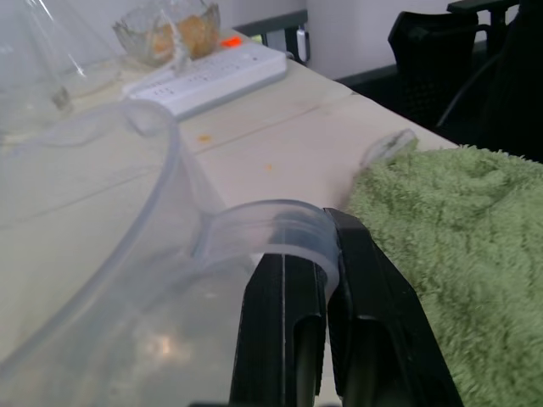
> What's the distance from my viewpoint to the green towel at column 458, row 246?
Approx. 6.0 inches.
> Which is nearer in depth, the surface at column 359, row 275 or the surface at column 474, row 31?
The surface at column 359, row 275.
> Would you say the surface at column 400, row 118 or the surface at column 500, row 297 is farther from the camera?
The surface at column 400, row 118.
